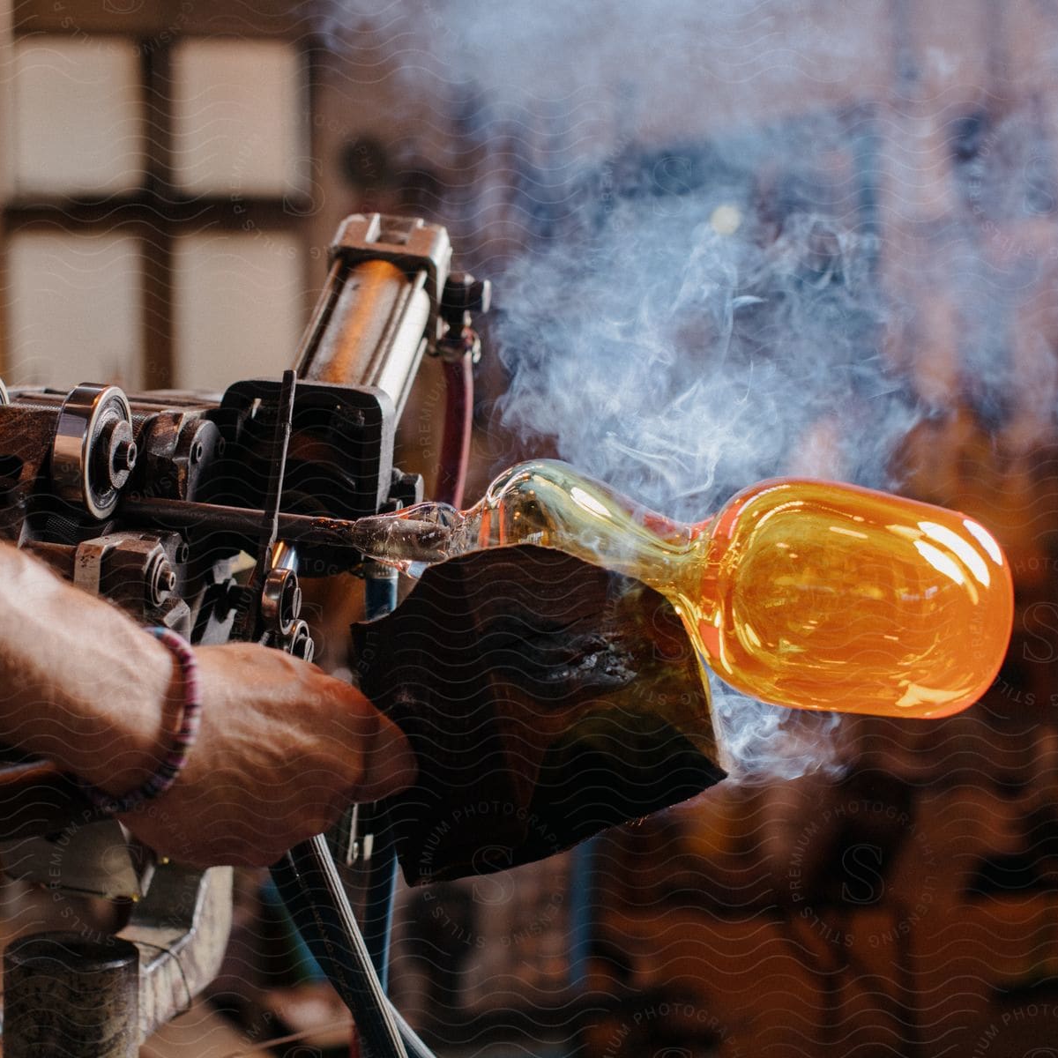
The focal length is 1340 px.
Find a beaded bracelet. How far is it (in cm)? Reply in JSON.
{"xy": [177, 740], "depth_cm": 48.0}
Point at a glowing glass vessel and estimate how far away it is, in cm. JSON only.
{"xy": [770, 579], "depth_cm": 49.7}
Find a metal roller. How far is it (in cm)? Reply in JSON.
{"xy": [93, 448], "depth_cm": 52.7}
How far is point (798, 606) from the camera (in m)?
0.49
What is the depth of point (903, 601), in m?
0.47
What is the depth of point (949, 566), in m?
0.47
